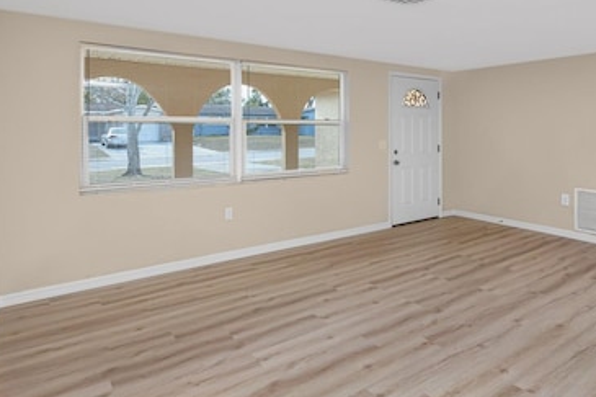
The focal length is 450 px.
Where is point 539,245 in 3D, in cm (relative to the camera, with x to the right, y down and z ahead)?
(274, 54, 481)

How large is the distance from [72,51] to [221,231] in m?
2.02

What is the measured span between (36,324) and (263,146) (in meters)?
2.47

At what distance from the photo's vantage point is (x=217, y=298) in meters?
3.80

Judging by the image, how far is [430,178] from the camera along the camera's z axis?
255 inches

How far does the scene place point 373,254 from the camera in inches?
191

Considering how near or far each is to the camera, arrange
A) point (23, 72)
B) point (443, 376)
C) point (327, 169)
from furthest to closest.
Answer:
point (327, 169) → point (23, 72) → point (443, 376)

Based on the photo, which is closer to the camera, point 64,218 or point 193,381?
point 193,381

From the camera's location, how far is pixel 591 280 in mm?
3703

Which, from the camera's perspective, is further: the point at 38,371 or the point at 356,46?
the point at 356,46

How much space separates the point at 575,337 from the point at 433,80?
4.42m

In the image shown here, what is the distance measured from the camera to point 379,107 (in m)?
5.73

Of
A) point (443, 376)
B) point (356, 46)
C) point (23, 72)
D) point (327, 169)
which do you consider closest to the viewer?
point (443, 376)

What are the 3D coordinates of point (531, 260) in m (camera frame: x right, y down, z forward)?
(2.37, 0.63, 4.33)

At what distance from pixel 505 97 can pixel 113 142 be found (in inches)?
184

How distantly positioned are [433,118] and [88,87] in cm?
440

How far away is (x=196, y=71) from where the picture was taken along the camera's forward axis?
453 centimetres

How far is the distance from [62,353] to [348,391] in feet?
5.75

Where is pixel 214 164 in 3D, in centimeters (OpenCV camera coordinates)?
(-79, -36, 472)

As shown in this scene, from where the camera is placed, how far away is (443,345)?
9.19 feet

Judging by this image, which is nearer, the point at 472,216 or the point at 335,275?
the point at 335,275

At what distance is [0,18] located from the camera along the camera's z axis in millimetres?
3689

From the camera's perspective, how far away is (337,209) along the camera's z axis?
5.51 meters
